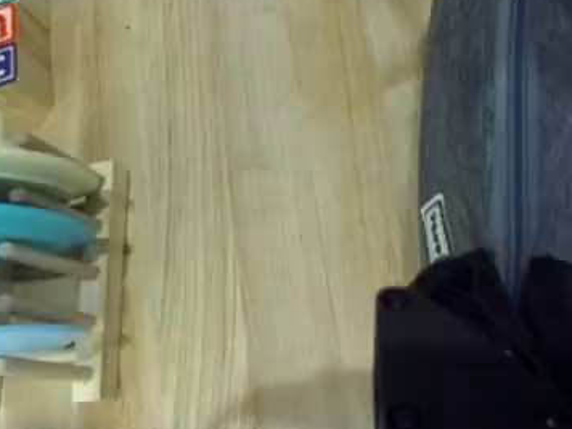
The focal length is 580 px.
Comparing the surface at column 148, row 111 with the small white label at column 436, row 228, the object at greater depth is the surface at column 148, row 111.
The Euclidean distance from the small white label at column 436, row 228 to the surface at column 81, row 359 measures 7 inches.
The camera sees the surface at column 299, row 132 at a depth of 13 inches.
